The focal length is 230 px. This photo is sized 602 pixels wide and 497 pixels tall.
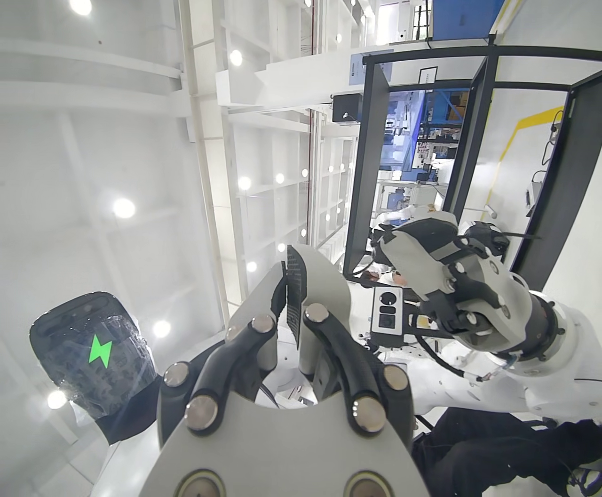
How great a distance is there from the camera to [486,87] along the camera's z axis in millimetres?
571

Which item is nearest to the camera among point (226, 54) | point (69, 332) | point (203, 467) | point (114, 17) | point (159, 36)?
point (203, 467)

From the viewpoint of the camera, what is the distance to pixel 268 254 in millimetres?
4081

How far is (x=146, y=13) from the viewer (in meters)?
2.24

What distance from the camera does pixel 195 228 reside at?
124.16 inches

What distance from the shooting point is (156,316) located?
2847 mm

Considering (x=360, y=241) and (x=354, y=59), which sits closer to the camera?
(x=360, y=241)

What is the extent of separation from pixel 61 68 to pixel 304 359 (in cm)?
319.4

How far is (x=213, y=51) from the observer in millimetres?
2622

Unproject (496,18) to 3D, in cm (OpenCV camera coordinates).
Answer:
(227.0, -256.9, 219.9)

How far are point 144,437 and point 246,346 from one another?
1.225ft

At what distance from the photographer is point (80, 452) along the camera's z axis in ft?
6.60

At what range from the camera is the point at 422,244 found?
6.00 inches

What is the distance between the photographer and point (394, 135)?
323.9 cm

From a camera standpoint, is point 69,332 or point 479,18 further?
point 479,18

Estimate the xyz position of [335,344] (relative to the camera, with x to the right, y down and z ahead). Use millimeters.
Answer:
(13, 33, 74)

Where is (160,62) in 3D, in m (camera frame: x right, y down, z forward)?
(-1.605, -2.136, 2.506)

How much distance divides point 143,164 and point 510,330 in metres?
3.21

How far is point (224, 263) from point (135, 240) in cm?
114.9

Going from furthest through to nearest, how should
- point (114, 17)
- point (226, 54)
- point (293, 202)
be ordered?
point (293, 202) > point (226, 54) > point (114, 17)

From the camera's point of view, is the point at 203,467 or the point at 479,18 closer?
the point at 203,467

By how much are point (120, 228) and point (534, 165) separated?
12.603ft

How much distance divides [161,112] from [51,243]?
180.5 cm
